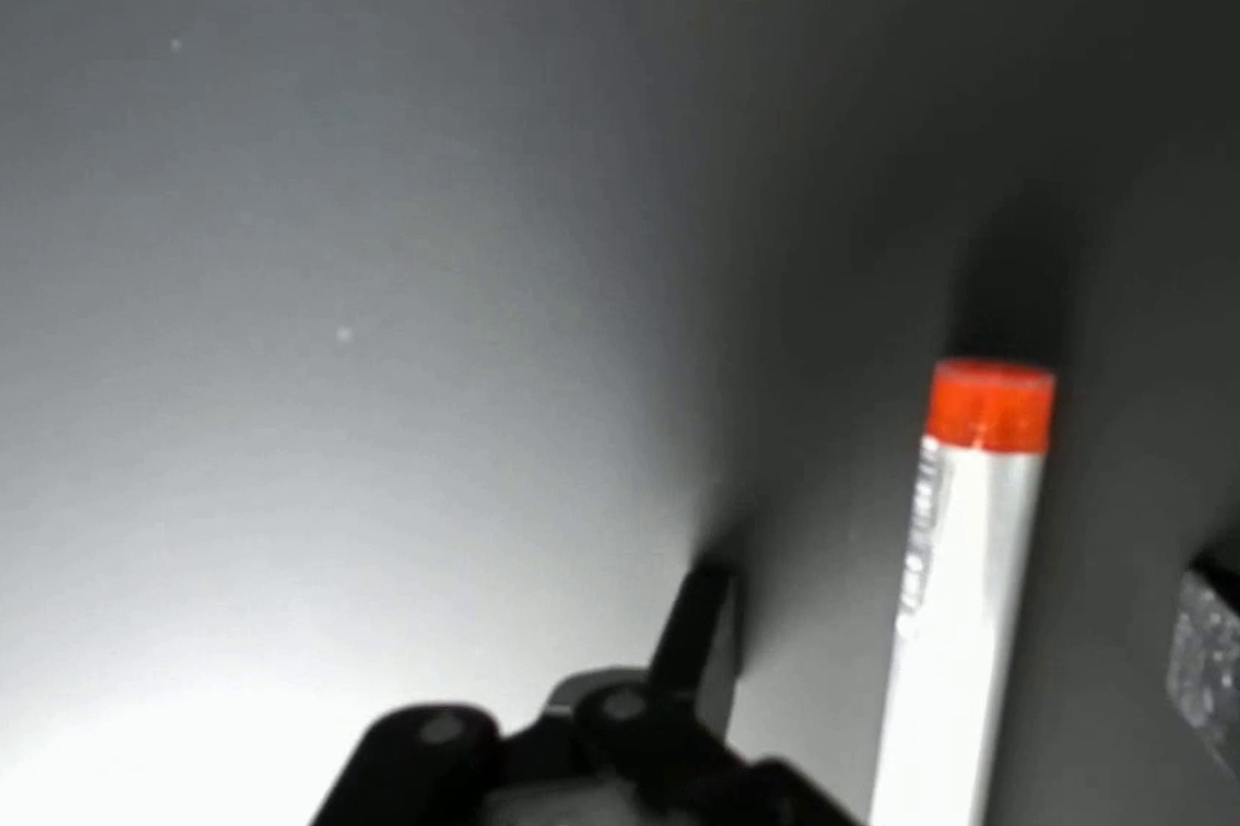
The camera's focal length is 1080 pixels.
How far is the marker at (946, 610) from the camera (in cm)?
14.6
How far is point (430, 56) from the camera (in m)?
0.136
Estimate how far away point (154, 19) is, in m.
0.134
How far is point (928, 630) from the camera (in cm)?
15.2
